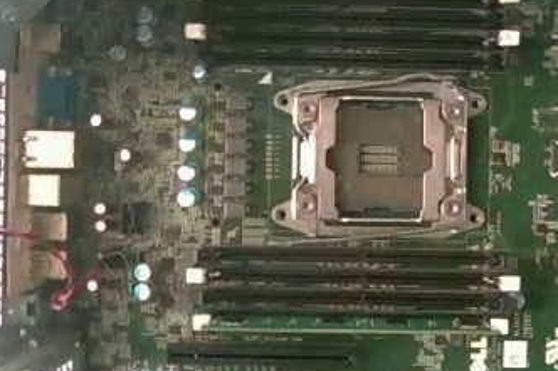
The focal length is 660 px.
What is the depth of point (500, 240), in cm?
32.5
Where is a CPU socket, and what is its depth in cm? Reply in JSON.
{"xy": [379, 150], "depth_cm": 32.3}
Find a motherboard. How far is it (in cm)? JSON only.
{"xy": [338, 170], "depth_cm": 32.2}
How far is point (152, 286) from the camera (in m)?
0.324
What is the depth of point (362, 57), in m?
0.324
